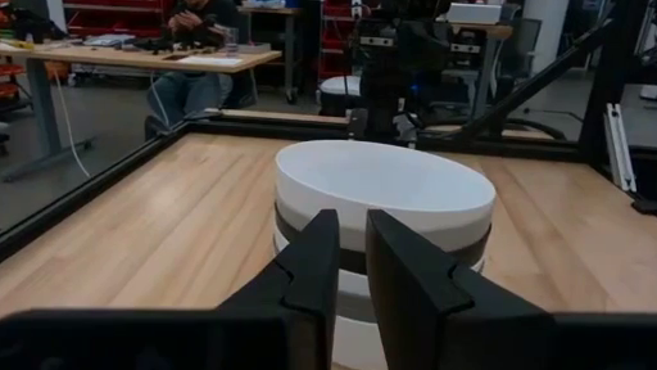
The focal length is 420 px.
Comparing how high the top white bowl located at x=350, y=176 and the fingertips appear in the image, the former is higher.
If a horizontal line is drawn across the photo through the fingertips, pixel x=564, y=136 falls above it.
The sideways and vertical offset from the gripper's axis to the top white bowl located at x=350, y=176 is 11 mm right and 58 mm down.
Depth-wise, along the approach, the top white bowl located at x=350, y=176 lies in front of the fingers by 183 mm.
